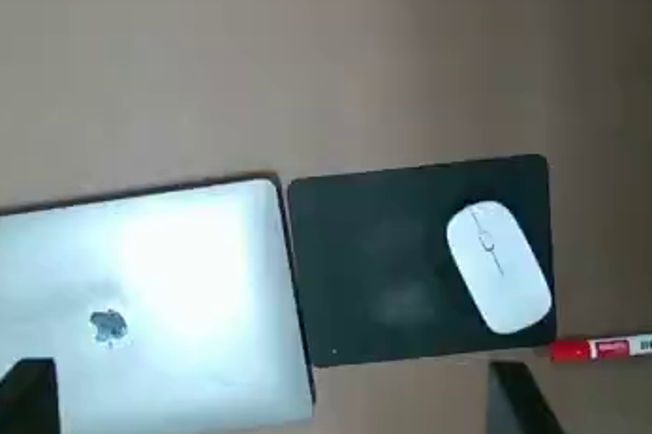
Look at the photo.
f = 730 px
line length the flat silver-grey laptop at (108, 307) to the red marker at (636, 342):
17.0 inches
depth reading for the red marker:
23.4 inches
the white rounded mouse grip opening:
2.3 inches
